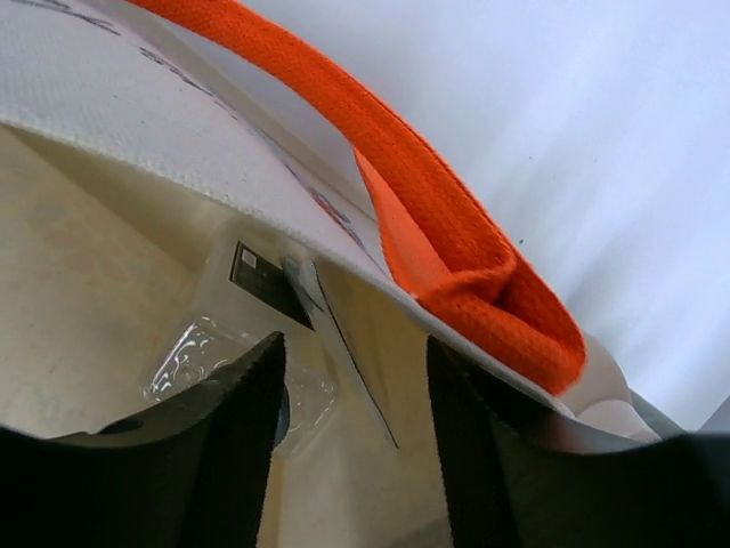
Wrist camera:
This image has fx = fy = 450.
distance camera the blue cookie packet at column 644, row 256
Not in the image.
